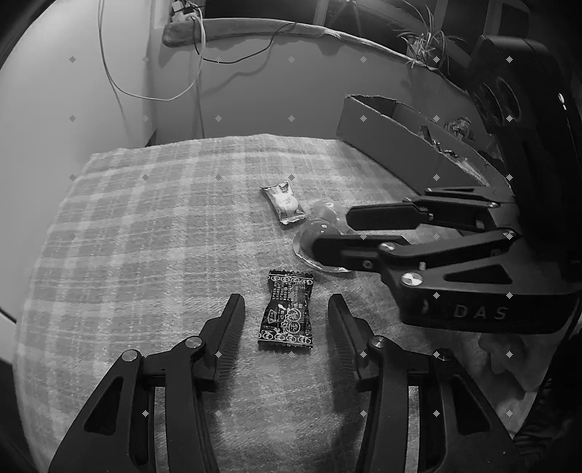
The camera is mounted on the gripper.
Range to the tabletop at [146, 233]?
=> That's 0.142 m.
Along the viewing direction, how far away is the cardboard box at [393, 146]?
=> The camera is 0.223 m from the cardboard box at [393, 146].
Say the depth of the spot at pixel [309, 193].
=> The depth is 0.194 m.
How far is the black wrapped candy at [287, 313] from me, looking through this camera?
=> About 0.117 m from the camera.
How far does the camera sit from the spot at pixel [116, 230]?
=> About 0.139 m from the camera.
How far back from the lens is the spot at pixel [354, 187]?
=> Estimated at 0.211 m.
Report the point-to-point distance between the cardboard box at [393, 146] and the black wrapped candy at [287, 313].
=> roughly 0.222 m
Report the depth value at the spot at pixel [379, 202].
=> It's about 0.203 m away.
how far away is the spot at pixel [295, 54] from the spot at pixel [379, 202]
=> I'd say 0.544 m.
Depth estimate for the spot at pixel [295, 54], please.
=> I'd say 0.455 m.
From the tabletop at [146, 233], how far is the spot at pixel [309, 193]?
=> ~0.139 m
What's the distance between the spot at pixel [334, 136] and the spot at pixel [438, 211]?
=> Somewhere around 0.668 m.
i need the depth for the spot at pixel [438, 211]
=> Depth: 0.122 m.
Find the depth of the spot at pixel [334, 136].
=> I'd estimate 0.693 m.
